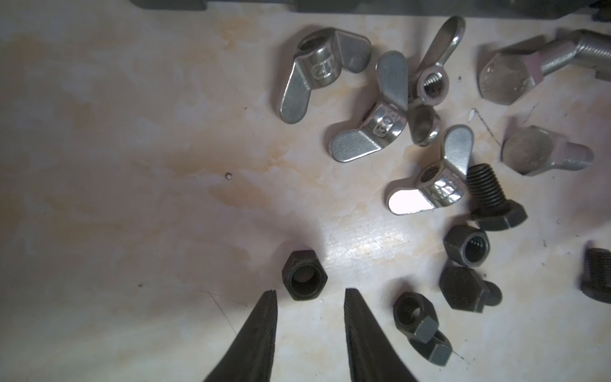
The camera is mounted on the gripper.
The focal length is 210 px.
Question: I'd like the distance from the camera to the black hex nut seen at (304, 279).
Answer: 0.112 m

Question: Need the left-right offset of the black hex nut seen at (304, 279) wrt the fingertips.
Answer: Left 0.001 m

